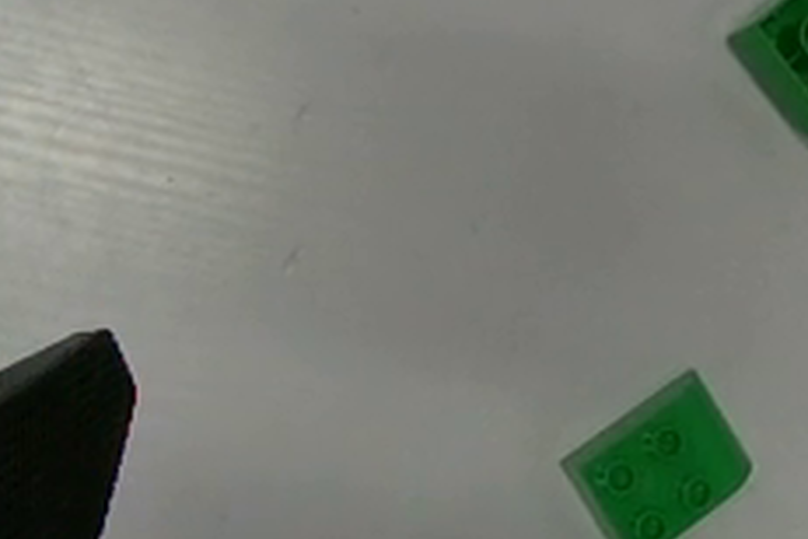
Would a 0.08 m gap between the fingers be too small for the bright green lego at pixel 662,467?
No.

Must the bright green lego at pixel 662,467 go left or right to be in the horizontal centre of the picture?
left

